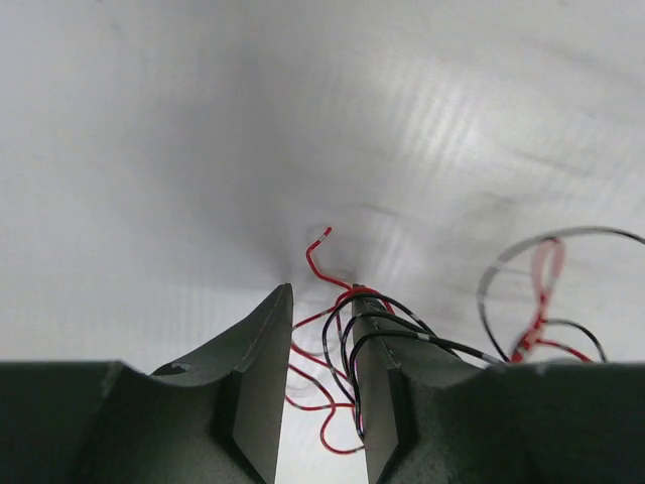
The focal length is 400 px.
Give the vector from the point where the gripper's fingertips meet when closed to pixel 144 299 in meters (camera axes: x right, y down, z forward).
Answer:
(-0.071, 0.004, 0.009)

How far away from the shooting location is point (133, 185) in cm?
13.6

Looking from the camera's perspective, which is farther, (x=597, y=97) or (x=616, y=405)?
(x=597, y=97)

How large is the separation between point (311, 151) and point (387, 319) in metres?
0.061

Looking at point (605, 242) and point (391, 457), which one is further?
point (605, 242)

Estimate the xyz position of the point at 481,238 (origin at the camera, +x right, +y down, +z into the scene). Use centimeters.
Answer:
(5.9, -0.4, 14.9)

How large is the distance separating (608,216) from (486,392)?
148mm

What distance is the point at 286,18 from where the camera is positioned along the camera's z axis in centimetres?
11.5

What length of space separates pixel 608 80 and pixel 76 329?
0.217 meters

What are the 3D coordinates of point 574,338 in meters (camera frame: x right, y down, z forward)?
(0.110, 0.040, 0.173)

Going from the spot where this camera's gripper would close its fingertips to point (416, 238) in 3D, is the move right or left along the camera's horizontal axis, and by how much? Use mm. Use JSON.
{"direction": "right", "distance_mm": 36}

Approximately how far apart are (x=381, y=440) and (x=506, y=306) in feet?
0.386

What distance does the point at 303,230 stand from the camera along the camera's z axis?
5.74 inches

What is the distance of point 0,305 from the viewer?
158 mm

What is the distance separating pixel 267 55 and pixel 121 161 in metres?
0.060

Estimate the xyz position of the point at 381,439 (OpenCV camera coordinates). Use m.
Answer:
(0.010, 0.033, 0.067)

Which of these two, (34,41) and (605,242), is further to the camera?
(605,242)

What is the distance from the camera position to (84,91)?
0.122m

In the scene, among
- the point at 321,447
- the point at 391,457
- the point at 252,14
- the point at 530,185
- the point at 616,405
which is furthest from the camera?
the point at 321,447

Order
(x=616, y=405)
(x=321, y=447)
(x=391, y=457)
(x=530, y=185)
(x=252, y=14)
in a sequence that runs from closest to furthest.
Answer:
(x=616, y=405)
(x=391, y=457)
(x=252, y=14)
(x=530, y=185)
(x=321, y=447)

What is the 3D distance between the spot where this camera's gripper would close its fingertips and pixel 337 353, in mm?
38

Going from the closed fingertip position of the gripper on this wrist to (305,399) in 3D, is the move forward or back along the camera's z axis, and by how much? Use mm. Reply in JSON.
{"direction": "forward", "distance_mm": 36}

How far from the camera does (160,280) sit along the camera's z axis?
0.506ft

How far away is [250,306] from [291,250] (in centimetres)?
3.1

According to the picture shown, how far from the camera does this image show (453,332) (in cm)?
16.9

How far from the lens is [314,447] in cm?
20.2

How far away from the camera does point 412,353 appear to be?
83 mm
